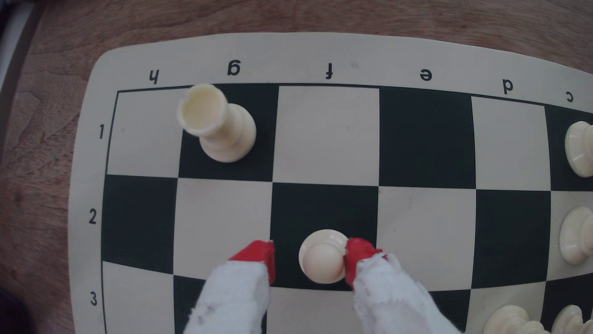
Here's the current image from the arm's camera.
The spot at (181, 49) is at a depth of 14.6 centimetres.
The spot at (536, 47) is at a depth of 13.6 centimetres.
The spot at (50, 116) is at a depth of 15.0 centimetres.
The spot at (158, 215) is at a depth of 13.7 centimetres.
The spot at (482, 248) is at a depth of 12.6 centimetres.
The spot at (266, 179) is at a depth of 13.5 centimetres.
